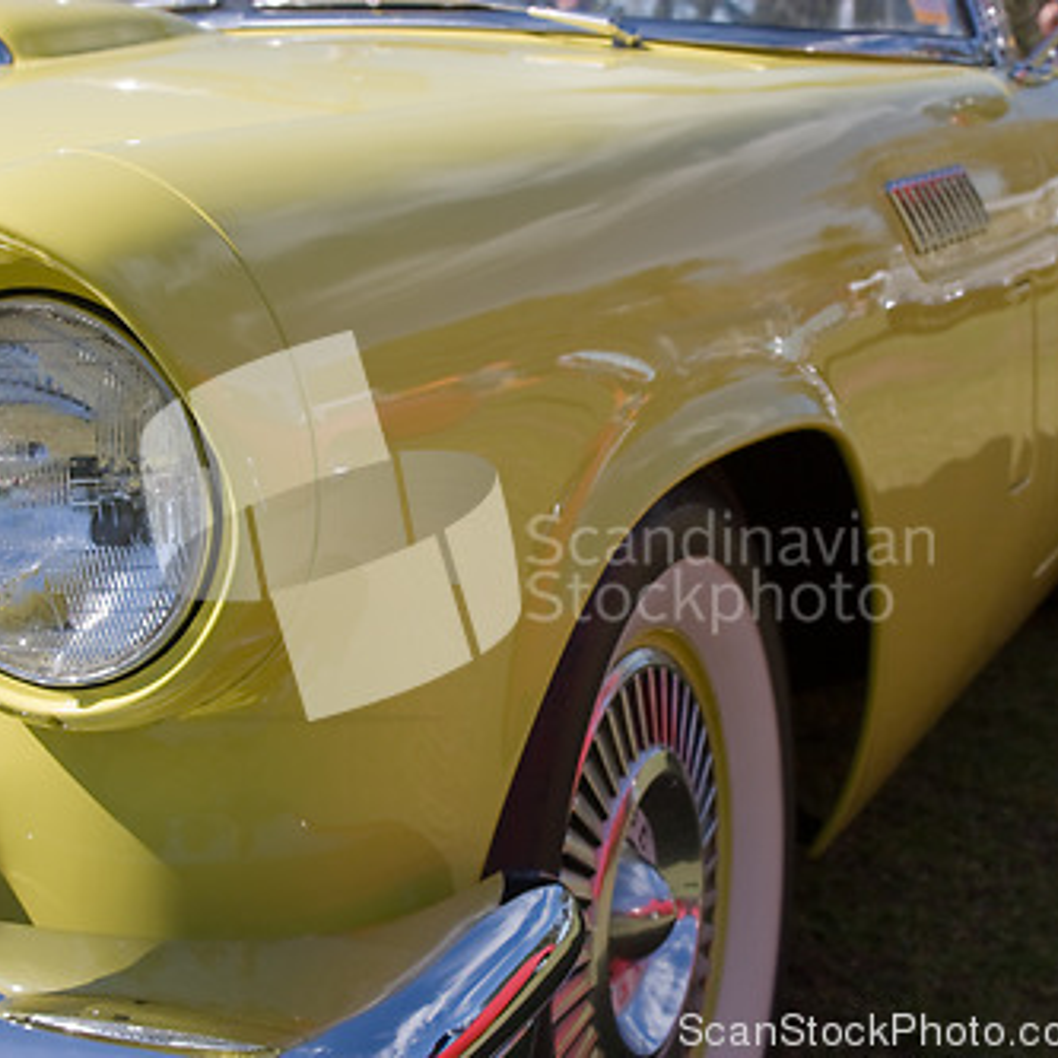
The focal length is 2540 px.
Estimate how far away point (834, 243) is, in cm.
262.3
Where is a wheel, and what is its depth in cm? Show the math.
Pixel: (675, 795)
Edge pixels: (662, 1050), (681, 497)
Size in the image = sqrt((681 - 662)**2 + (1050 - 497)**2) = 553 px
Physical size ~ 54.9 cm
Depth = focal length * physical size / size in the image = 2540 * 54.9 / 553 = 252.2 cm
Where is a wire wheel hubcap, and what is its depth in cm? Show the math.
Pixel: (640, 862)
Edge pixels: (627, 1053), (656, 652)
Size in the image = sqrt((656 - 627)**2 + (1053 - 652)**2) = 402 px
Physical size ~ 39.1 cm
Depth = focal length * physical size / size in the image = 2540 * 39.1 / 402 = 247.0 cm
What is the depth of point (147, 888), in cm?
201.7
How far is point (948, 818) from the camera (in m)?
3.684
